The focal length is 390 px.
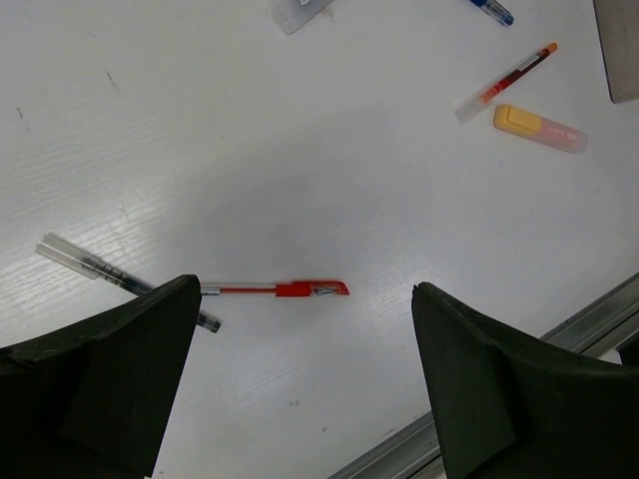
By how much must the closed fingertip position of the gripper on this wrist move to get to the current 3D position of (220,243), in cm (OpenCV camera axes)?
(-7.4, -1.6, 16.6)

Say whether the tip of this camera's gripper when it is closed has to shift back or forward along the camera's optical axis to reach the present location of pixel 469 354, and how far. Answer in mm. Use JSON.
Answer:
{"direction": "back", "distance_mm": 57}

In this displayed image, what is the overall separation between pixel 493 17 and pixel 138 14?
324 mm

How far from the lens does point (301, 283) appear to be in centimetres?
33.6

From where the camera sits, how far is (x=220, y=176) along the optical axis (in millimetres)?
312

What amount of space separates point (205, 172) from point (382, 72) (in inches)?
7.12

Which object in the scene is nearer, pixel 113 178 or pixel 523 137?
pixel 113 178

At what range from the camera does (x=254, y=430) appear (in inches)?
13.19

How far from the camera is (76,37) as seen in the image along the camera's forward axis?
274 mm

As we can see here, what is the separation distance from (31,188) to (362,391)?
315 mm

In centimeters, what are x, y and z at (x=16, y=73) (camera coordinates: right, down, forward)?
(-20.7, -11.6, 26.5)

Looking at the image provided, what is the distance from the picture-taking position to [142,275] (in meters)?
0.298

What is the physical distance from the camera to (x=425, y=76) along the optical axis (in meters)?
0.363

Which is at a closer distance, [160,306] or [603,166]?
[160,306]

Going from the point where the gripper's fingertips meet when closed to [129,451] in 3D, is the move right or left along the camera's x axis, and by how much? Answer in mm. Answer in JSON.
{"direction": "left", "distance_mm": 42}

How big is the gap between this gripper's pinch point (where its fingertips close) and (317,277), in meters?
0.194

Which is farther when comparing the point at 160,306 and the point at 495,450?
the point at 160,306

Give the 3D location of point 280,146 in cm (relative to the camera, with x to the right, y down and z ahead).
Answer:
(-3.3, -8.0, 32.5)

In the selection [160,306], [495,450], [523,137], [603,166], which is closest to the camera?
[495,450]

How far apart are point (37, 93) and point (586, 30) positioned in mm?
524

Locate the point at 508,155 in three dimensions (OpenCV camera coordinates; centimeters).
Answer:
(19.4, -9.0, 40.0)

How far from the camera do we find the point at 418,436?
1.278 ft

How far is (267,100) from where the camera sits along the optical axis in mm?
319

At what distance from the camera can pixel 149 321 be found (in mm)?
108

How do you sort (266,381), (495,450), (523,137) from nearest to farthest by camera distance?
(495,450), (266,381), (523,137)

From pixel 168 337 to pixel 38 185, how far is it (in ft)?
0.737

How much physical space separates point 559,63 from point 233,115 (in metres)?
0.351
